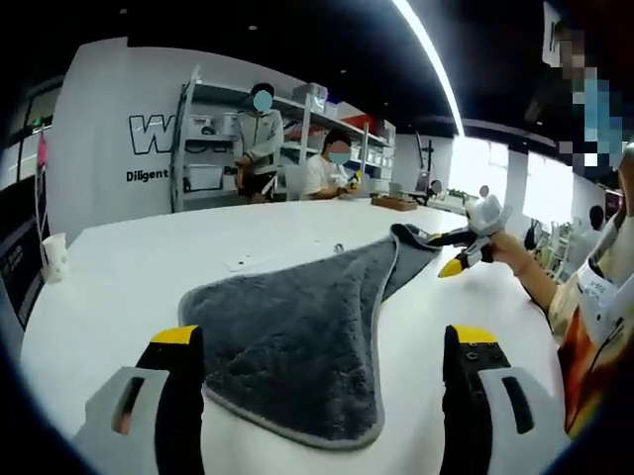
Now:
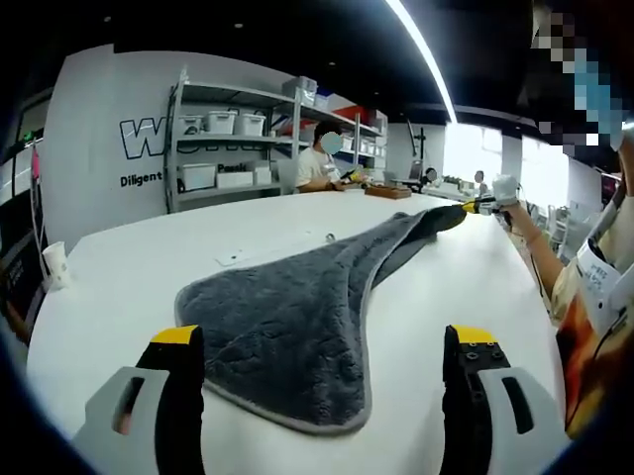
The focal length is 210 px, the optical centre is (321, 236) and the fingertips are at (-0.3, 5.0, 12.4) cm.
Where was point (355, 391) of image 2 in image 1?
[367, 406]
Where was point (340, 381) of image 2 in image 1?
[353, 396]
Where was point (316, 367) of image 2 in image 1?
[330, 383]
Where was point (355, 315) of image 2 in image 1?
[366, 329]
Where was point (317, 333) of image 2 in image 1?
[330, 348]
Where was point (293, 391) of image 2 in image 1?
[304, 406]
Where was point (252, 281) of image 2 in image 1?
[260, 289]
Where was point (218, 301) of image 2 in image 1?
[225, 308]
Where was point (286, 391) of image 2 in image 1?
[297, 406]
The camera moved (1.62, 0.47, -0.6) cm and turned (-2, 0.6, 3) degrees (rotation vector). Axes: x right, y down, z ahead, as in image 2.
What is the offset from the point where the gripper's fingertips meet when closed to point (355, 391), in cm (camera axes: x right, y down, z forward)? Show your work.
In image 1: (367, 406)
Lens distortion: too large to triangulate
Depth by eye ≈ 14.1 cm
Right of the camera ≈ 2.9 cm
Down from the camera ≈ 13.1 cm
From the fingertips = (right, down, depth) - fingertips = (2.9, 13.1, 14.1) - (-0.3, 5.0, 12.4) = (3.2, 8.1, 1.7) cm
Between the fingers? no
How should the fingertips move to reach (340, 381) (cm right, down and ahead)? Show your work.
In image 1: (353, 396)
Lens distortion: too large to triangulate
Depth by eye ≈ 15.1 cm
Right of the camera ≈ 1.7 cm
Down from the camera ≈ 12.6 cm
From the fingertips = (right, down, depth) - fingertips = (1.7, 12.6, 15.1) - (-0.3, 5.0, 12.4) = (2.0, 7.6, 2.7) cm
Between the fingers? no
